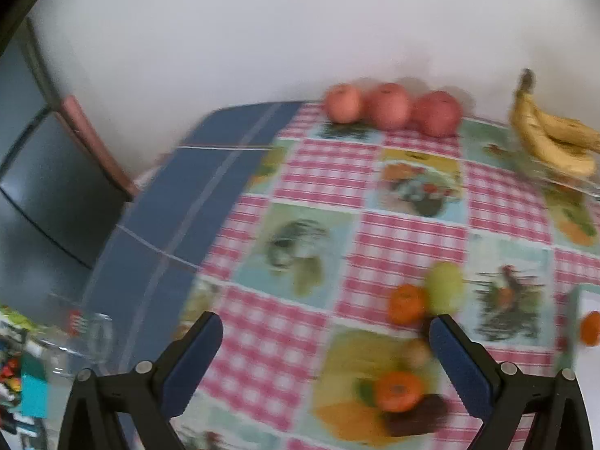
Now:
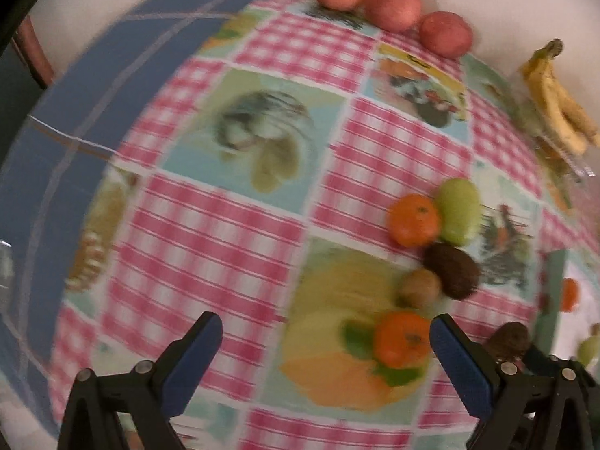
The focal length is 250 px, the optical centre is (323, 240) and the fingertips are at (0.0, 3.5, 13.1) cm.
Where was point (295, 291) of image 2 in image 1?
[323, 360]
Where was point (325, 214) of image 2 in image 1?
[342, 307]
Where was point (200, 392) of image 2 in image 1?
[255, 425]
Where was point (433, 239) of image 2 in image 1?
[422, 315]
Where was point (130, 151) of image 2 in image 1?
[210, 268]
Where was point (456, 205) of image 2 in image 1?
[438, 286]
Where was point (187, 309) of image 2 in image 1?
[254, 372]
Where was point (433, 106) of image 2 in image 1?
[428, 198]
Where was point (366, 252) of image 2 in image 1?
[373, 331]
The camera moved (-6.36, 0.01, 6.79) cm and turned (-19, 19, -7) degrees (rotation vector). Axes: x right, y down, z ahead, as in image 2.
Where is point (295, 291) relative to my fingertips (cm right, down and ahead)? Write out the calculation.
Same point in image 1: (323, 360)
Lens distortion: small
With the camera's turn undone = (323, 360) rotated by (19, -19, 7) degrees = (231, 267)
Parallax in x = 231 - 295 = -64 px
Pixels from centre = 231 - 323 = -92 px
Depth = (focal length · move right - pixels from centre · move ahead) / parallax = (250 · (-6.36) - (-92) · 6.79) / (-64) = (-1590 - (-624.68)) / (-64) = -965.32 / (-64) = 15.1 cm
Right of the camera = (x - centre x) · depth / focal length = (295 - 323) · 15.1 / 250 = -1.7 cm
Down from the camera = (y - centre y) · depth / focal length = (291 - 240) · 15.1 / 250 = 3.1 cm
From the fingertips = (right, down, depth) - fingertips = (-1.7, 3.1, 15.1) - (0.0, 3.5, 13.1) = (-1.7, -0.4, 2.0) cm
Between the fingers? no
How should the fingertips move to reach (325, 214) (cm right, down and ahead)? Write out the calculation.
Same point in image 1: (342, 307)
Lens distortion: small
With the camera's turn undone = (342, 307) rotated by (19, -19, 7) degrees = (254, 219)
Parallax in x = 254 - 325 = -71 px
Pixels from centre = 254 - 323 = -69 px
Depth = (focal length · move right - pixels from centre · move ahead) / parallax = (250 · (-6.36) - (-69) · 6.79) / (-71) = (-1590 - (-468.51)) / (-71) = -1121.49 / (-71) = 15.8 cm
Right of the camera = (x - centre x) · depth / focal length = (325 - 323) · 15.8 / 250 = 0.1 cm
Down from the camera = (y - centre y) · depth / focal length = (214 - 240) · 15.8 / 250 = -1.6 cm
From the fingertips = (right, down, depth) - fingertips = (0.1, -1.6, 15.8) - (0.0, 3.5, 13.1) = (0.1, -5.1, 2.7) cm
Between the fingers? no
